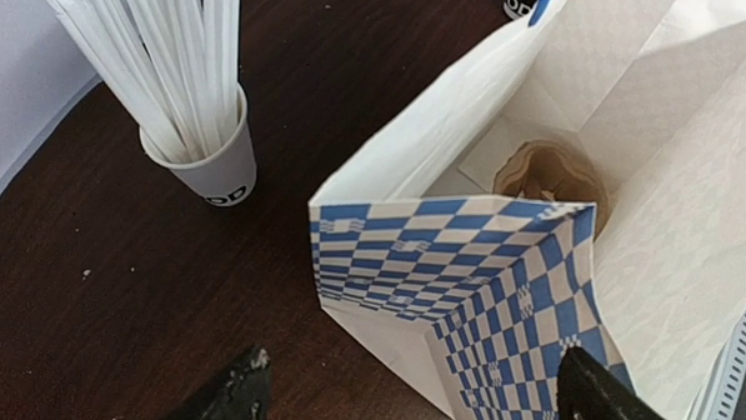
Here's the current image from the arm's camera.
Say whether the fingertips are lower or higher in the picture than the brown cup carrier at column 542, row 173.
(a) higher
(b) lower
b

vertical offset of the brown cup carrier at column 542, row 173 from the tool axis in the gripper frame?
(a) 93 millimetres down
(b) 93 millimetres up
a

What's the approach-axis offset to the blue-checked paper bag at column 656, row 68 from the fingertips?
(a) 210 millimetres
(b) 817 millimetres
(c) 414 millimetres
a

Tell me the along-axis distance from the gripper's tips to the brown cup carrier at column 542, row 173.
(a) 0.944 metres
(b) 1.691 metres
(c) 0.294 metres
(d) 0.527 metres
c

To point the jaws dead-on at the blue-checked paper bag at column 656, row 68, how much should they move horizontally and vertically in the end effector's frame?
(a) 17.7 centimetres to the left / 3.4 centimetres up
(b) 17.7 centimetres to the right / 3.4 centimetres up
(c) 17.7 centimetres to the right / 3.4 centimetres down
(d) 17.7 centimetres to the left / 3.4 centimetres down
b

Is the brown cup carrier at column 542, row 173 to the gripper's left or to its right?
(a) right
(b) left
a

